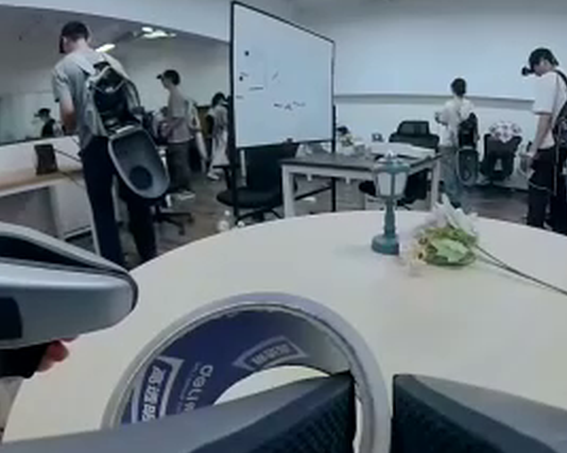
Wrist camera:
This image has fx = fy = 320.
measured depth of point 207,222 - 3.49 meters
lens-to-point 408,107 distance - 4.56 meters
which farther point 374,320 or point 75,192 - point 75,192
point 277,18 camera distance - 2.05 meters
